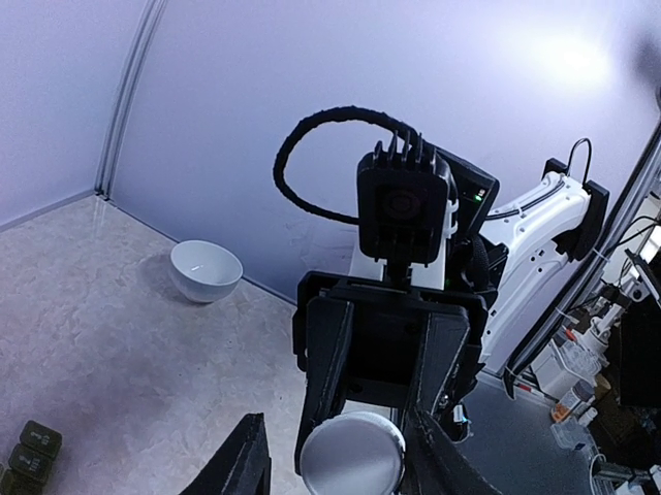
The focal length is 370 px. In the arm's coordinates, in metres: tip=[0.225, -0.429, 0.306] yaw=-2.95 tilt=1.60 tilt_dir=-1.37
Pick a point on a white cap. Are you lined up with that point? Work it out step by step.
White cap: at (352, 456)
Where the gripper would land if lowered vertically: (336, 428)
Gap right in the image ≈ 0.006 m
Gap up in the image ≈ -0.007 m
Image right, in the arm's axes = (cos(yaw), sin(yaw)) = (cos(-2.95), sin(-2.95)) = (-0.982, -0.190)
Image up, in the arm's axes = (-sin(yaw), cos(yaw)) = (0.190, -0.982)
Move = gap right · image right + gap up · image up = 0.006 · (-0.982, -0.190) + (-0.007) · (0.190, -0.982) = (-0.007, 0.006) m
Target = tip + move = (0.225, -0.429) + (-0.007, 0.006) = (0.218, -0.423) m
Distance to move = √((-0.007)² + 0.006²) = 0.009 m
Lined up (within 0.02 m)? 0.009 < 0.02, so yes
